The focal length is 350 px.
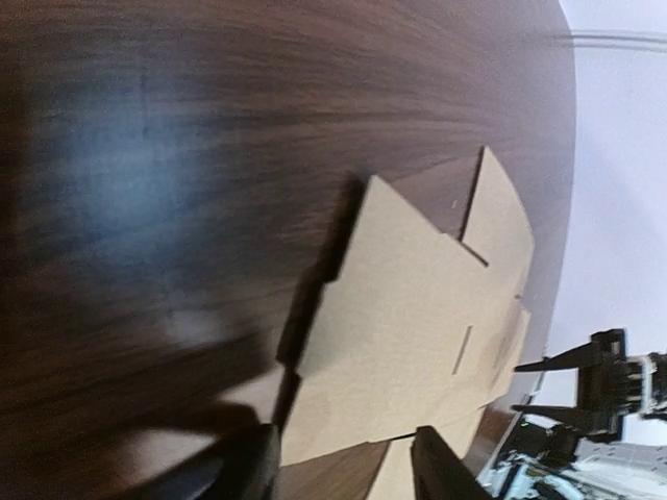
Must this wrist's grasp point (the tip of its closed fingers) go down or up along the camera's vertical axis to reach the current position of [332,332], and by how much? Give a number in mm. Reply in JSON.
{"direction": "up", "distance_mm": 31}

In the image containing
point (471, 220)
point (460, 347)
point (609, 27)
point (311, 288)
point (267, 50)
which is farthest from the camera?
point (609, 27)

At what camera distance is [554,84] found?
12.41 inches

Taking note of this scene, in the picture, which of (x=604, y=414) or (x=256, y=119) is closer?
(x=256, y=119)

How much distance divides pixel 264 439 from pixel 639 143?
75.0 centimetres

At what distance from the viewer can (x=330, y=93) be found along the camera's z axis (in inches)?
3.25

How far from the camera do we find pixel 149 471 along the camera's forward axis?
0.066 metres

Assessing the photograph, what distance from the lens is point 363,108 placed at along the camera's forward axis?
93mm

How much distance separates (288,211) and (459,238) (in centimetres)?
10.5

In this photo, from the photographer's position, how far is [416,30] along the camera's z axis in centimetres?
10.3

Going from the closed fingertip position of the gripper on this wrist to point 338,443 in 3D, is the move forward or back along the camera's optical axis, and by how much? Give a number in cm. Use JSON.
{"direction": "forward", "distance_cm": 3.1}

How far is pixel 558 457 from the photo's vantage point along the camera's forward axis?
1.503ft

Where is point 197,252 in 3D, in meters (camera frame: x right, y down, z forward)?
(-0.029, -0.001, 0.067)

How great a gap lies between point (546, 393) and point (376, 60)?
0.847 meters

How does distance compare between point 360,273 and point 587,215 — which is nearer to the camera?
point 360,273

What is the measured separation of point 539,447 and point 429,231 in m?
0.605

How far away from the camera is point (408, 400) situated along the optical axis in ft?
0.527

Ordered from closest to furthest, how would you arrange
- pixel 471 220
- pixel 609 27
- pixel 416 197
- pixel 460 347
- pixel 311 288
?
pixel 311 288 < pixel 416 197 < pixel 471 220 < pixel 460 347 < pixel 609 27

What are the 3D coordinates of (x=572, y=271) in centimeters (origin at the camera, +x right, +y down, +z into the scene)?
(47.1, 2.3, 61.6)

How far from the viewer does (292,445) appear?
102mm

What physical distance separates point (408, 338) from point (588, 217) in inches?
25.19

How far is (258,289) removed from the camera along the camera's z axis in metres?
0.082

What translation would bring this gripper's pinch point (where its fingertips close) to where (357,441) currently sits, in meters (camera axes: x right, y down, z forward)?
(0.005, 0.024, 0.042)

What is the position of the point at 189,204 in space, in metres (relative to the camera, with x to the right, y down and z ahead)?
(-0.030, -0.011, 0.063)

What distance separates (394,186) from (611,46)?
68.8cm

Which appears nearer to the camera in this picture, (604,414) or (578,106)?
(604,414)

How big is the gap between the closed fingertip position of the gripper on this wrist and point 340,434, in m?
0.033
